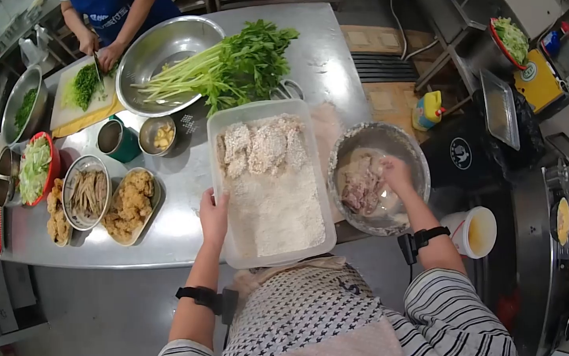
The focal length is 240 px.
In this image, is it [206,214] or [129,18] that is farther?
[129,18]

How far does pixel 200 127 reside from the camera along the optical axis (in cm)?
65.6

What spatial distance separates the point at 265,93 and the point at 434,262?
0.585m

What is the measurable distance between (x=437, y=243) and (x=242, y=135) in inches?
19.30

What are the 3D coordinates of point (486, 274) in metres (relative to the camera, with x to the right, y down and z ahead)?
(1.454, 0.716, 1.206)

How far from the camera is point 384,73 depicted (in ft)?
5.188

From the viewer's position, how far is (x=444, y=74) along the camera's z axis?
1497mm

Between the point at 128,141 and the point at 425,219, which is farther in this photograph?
the point at 128,141

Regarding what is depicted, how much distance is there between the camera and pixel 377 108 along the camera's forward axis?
60.56 inches

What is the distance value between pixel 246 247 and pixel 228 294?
17.0 cm

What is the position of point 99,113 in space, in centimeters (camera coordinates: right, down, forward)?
(-63.8, -21.6, 63.5)

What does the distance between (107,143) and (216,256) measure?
0.449m

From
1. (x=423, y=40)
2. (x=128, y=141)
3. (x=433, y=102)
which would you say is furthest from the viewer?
(x=423, y=40)

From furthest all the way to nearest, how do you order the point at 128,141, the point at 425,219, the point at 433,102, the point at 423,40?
1. the point at 423,40
2. the point at 433,102
3. the point at 128,141
4. the point at 425,219

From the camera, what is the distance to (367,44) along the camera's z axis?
1.649m

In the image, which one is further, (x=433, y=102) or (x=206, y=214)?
(x=433, y=102)

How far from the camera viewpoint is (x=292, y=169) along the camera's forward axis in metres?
0.586

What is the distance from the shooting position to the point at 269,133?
540 mm

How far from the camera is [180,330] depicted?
318 millimetres

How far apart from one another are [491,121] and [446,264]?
100.0 centimetres

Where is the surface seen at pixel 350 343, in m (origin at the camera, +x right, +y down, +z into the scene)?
(0.069, 0.179, 0.211)

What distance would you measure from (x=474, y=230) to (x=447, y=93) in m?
1.146

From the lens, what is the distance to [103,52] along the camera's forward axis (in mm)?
602
